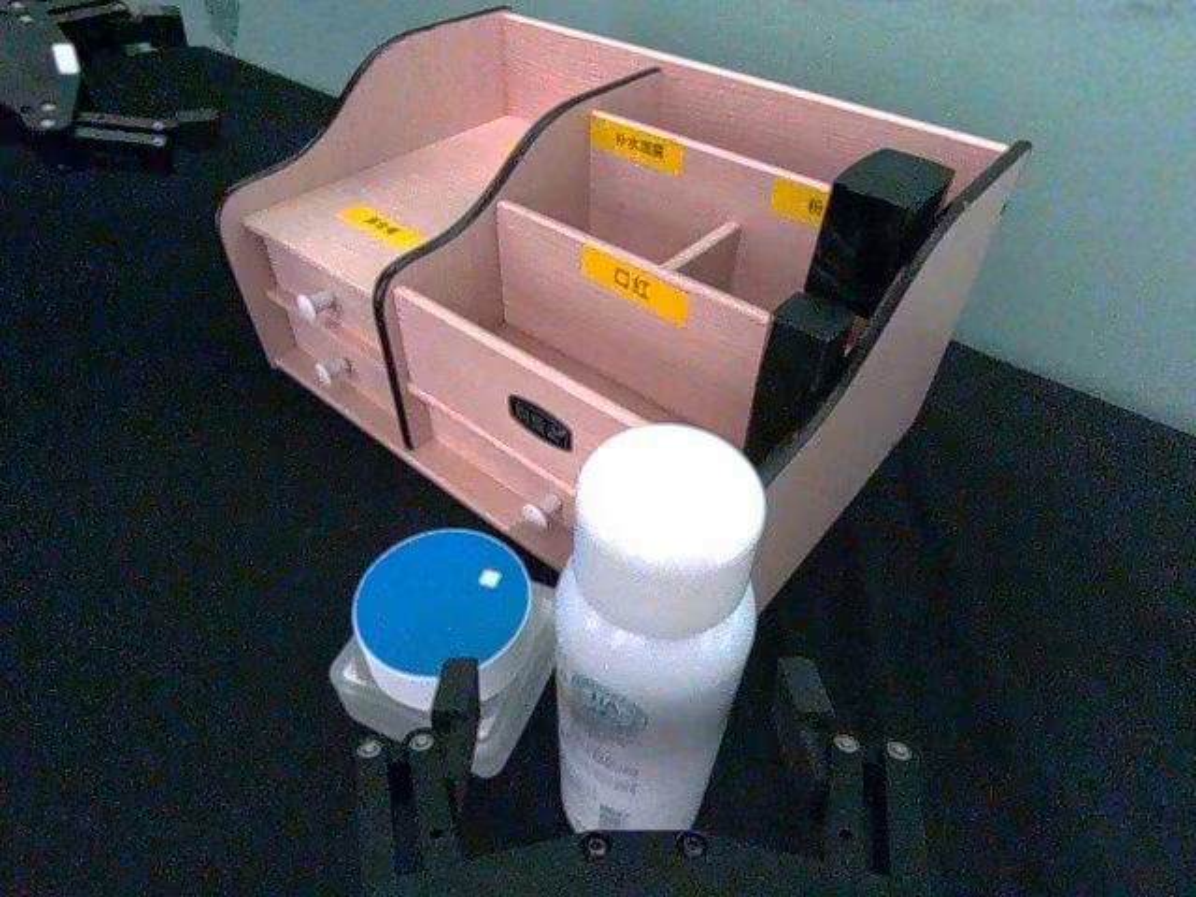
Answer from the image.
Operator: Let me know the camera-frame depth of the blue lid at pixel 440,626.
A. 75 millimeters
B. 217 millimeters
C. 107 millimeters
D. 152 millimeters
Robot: B
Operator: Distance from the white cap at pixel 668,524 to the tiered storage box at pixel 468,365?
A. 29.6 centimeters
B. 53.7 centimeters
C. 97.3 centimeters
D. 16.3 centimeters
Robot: D
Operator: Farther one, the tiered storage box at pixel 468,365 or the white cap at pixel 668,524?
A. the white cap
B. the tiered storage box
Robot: B
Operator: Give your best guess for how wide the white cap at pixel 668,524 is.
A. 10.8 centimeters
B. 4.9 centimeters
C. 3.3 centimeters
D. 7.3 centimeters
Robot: C
